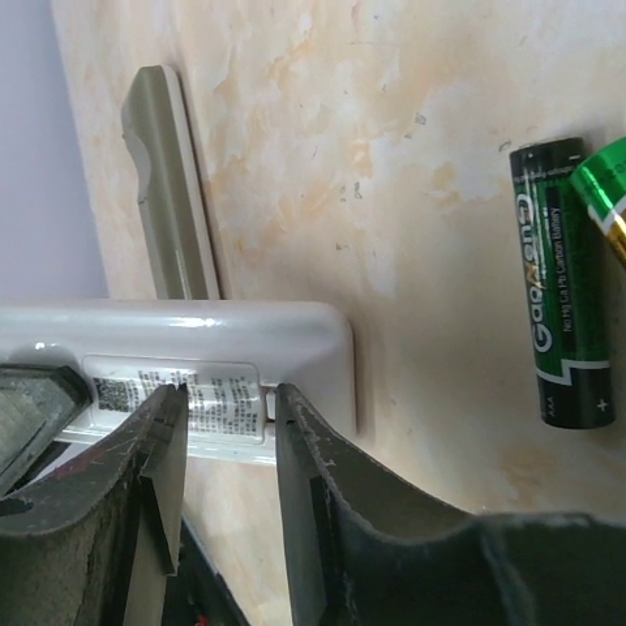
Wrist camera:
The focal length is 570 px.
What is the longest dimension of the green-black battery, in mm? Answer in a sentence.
End to end, the green-black battery spans about 42 mm.
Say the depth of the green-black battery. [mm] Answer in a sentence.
Seen from the camera, the green-black battery lies at a depth of 80 mm.
